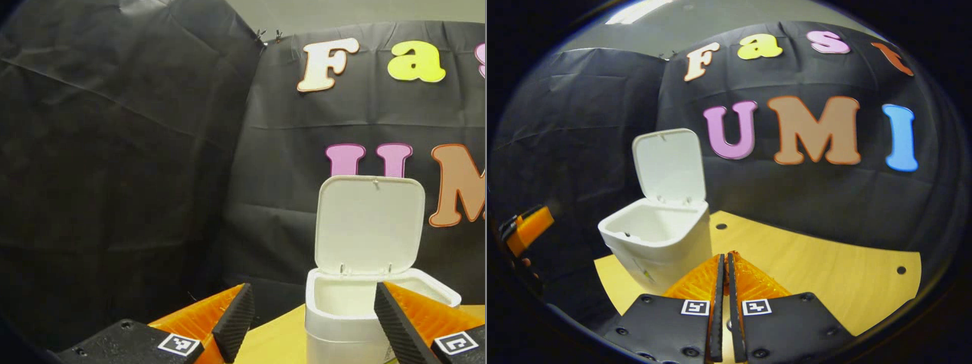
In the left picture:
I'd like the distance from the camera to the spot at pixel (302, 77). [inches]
36.0 in
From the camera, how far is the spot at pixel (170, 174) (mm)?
702 mm
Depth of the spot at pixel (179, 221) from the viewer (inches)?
29.6 in
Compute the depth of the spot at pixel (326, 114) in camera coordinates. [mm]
822 mm
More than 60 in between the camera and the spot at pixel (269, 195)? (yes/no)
no
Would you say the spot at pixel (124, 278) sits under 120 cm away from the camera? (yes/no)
yes
